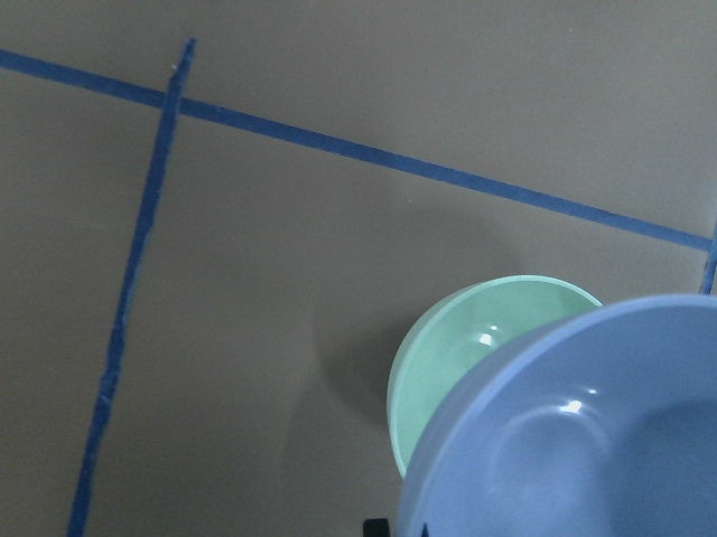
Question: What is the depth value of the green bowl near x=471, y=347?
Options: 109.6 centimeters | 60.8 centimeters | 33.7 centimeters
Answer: 33.7 centimeters

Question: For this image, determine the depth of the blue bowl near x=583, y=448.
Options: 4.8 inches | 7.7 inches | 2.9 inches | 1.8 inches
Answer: 7.7 inches

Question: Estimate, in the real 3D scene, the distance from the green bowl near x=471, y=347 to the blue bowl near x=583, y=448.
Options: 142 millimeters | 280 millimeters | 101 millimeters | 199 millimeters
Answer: 142 millimeters

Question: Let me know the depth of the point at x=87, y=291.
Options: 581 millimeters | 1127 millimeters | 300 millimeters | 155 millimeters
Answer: 300 millimeters

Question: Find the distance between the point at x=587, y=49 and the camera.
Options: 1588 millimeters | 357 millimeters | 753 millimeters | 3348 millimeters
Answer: 357 millimeters

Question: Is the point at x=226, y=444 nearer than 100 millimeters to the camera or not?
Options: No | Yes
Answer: No

